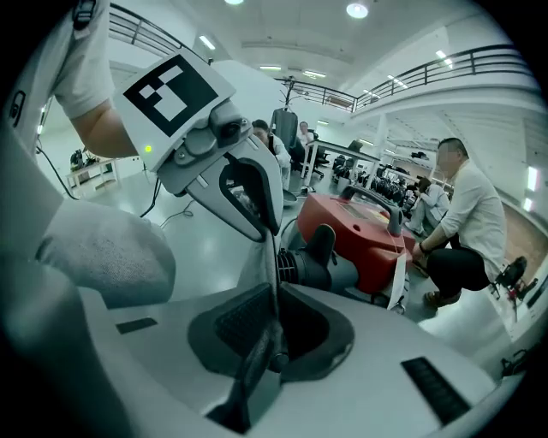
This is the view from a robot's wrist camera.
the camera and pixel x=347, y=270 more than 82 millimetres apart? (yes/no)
Yes.
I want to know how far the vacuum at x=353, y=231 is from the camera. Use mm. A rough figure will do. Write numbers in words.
One hundred forty-eight millimetres.
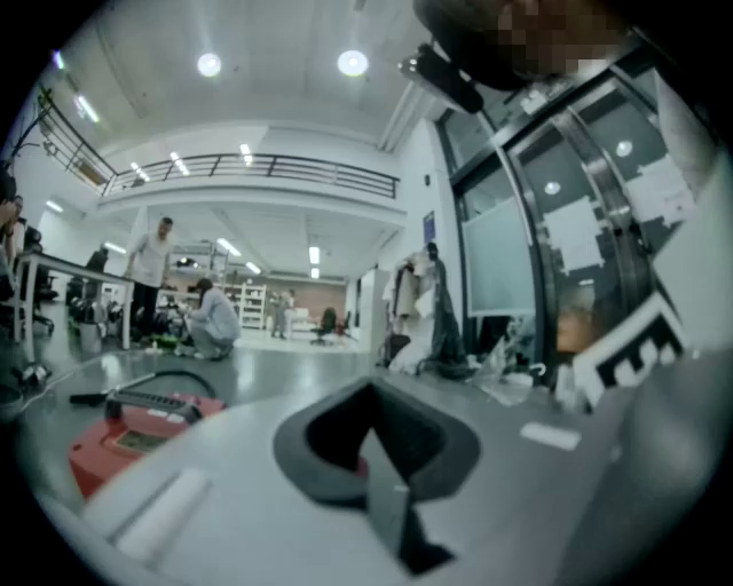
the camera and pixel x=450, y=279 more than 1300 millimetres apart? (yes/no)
Yes.
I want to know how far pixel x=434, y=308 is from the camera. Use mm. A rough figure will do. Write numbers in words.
One thousand nine hundred eighty-five millimetres.
